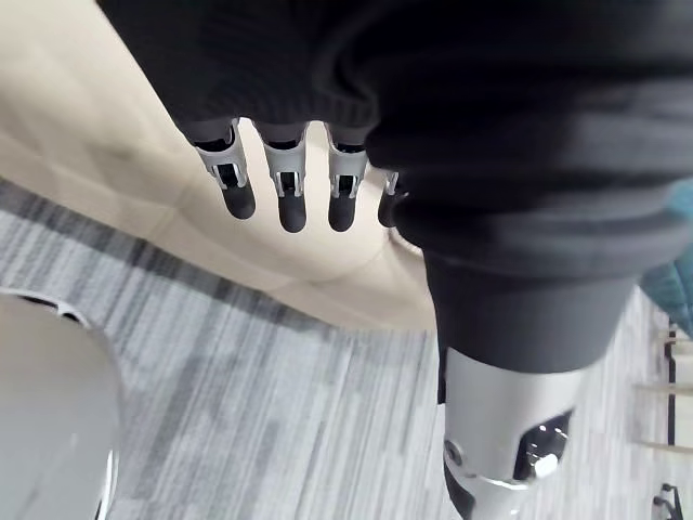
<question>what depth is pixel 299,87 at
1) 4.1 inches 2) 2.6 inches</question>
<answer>2) 2.6 inches</answer>
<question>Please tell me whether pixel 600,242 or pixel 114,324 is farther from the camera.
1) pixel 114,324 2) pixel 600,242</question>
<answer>1) pixel 114,324</answer>
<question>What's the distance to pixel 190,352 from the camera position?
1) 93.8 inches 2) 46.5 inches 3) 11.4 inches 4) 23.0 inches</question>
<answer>4) 23.0 inches</answer>
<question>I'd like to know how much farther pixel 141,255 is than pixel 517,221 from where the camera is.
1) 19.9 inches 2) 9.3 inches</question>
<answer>1) 19.9 inches</answer>
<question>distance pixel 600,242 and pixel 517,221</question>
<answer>0.5 inches</answer>
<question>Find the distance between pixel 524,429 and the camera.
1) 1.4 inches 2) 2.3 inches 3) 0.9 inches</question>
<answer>2) 2.3 inches</answer>
